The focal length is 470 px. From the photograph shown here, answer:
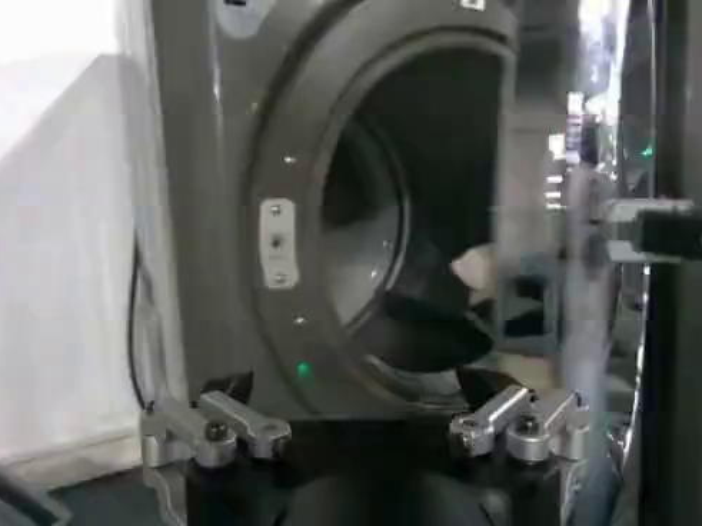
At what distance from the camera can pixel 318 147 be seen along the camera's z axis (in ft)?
1.362

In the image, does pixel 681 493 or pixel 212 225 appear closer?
pixel 212 225

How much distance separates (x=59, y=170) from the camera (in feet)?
2.709

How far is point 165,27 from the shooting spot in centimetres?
36.8

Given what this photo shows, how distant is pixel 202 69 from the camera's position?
14.63 inches

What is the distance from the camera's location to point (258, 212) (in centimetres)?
39.9

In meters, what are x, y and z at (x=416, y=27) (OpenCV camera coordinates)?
(0.061, -0.221, 0.446)

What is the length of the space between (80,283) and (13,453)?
1.098 ft

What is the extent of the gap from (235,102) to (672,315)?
0.673 meters

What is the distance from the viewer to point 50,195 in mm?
823

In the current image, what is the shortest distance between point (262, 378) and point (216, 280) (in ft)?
0.312

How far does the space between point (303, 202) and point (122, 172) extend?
630mm

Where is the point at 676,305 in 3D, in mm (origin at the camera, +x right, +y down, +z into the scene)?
(470, 61, 687)

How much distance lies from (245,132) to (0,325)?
708 millimetres

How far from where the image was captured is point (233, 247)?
392 millimetres

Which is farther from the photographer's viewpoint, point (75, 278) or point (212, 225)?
point (75, 278)

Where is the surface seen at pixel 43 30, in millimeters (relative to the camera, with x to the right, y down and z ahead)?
(-520, -393, 783)

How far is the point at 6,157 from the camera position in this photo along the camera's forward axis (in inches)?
30.68

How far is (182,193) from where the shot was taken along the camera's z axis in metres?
0.383

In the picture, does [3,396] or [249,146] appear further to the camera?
[3,396]

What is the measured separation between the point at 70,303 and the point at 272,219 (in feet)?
2.169
